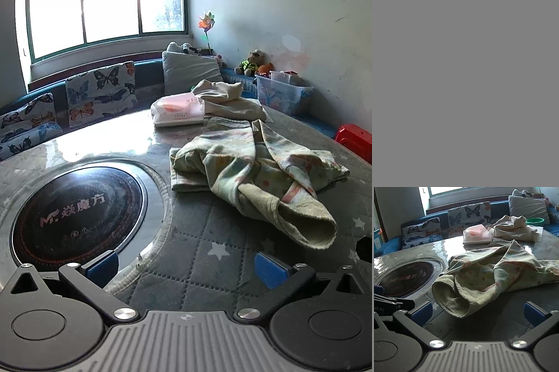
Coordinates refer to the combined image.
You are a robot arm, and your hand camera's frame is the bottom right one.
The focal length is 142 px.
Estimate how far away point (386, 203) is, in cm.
179.9
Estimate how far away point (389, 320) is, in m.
0.073
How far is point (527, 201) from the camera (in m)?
1.851
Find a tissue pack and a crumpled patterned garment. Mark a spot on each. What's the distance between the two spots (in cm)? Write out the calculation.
Tissue pack: pixel (478, 236), depth ≈ 56.3 cm
Crumpled patterned garment: pixel (497, 274), depth ≈ 28.2 cm
Gap across the image ≈ 14.7 cm
Depth gap = 56.3 − 28.2 = 28.1 cm
Straight-line distance = √(gap across the image² + depth gap²) = √(14.7² + 28.1²) = 31.7 cm
